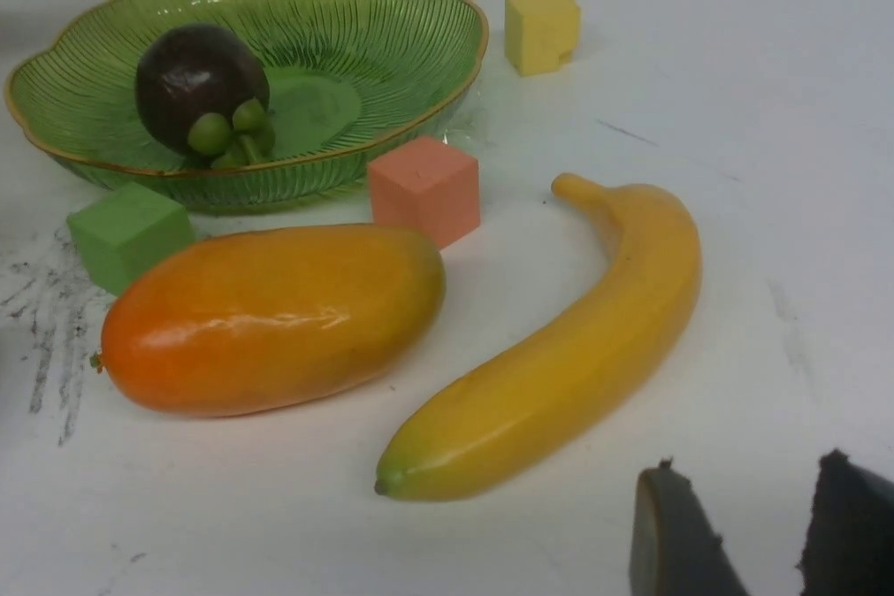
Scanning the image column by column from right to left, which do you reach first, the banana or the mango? the banana
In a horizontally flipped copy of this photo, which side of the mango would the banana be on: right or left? left
